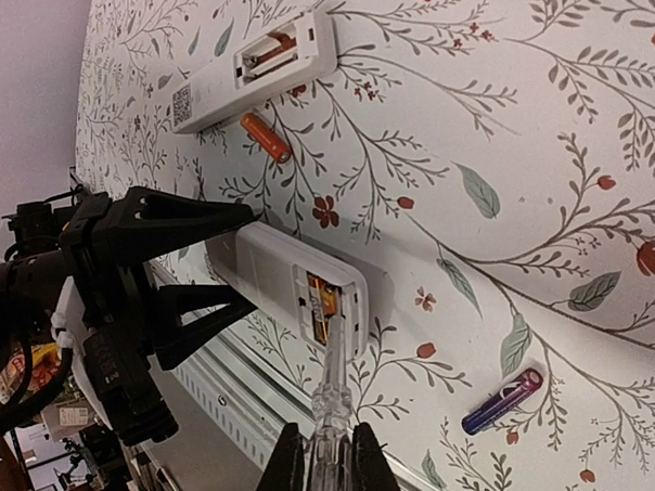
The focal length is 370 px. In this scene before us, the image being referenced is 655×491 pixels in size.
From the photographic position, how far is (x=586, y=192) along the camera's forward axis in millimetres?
111

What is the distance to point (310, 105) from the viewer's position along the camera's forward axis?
189mm

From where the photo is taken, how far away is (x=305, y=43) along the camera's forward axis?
0.527 ft

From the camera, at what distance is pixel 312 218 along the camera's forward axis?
0.202 m

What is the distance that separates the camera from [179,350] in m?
0.202

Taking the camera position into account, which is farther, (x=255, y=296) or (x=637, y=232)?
(x=255, y=296)

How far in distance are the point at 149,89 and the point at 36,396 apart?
320mm

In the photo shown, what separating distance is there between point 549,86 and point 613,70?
26 millimetres

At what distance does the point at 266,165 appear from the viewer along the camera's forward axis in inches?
8.67

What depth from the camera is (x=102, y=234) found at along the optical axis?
156 millimetres

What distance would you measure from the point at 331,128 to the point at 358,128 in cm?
1.7

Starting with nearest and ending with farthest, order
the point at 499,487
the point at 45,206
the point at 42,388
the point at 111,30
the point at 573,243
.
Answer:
1. the point at 42,388
2. the point at 573,243
3. the point at 499,487
4. the point at 111,30
5. the point at 45,206

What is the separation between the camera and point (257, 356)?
0.855 ft

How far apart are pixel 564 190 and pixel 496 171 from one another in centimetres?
2.8

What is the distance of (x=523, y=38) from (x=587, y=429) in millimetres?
162

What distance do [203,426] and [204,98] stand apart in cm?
33.1

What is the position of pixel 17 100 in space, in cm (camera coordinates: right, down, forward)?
(-57.6, -27.3, 48.5)

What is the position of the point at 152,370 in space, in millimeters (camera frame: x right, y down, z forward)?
(-232, 165, 435)

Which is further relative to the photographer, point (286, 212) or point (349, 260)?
point (286, 212)

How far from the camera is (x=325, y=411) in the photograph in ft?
0.300

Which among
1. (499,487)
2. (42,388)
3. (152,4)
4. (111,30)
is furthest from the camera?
(111,30)

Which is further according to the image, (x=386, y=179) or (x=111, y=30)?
(x=111, y=30)

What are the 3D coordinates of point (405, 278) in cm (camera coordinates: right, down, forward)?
(3.6, 1.5, 17.0)
